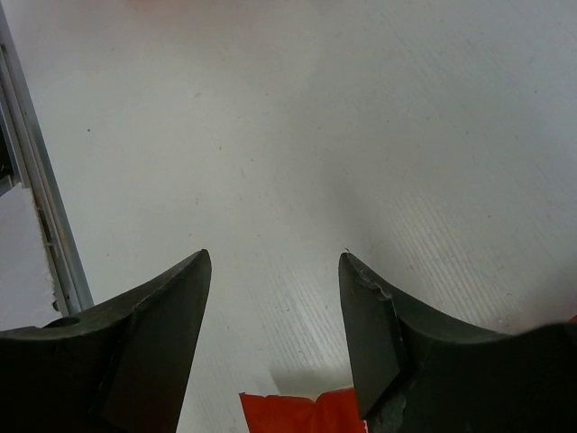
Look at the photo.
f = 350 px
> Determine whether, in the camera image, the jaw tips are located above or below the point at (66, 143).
Below
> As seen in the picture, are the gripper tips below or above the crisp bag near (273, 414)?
Above
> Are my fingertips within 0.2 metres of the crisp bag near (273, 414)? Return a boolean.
True
